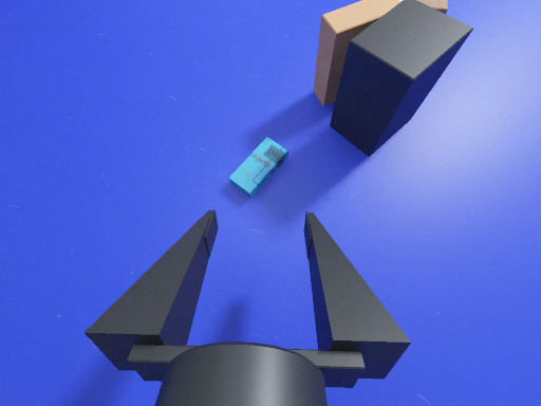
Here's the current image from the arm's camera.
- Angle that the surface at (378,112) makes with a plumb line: 0 deg
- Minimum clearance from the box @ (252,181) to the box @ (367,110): 2in
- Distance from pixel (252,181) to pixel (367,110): 5in
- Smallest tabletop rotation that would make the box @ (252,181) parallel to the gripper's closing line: 52 deg
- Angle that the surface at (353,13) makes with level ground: 0 deg
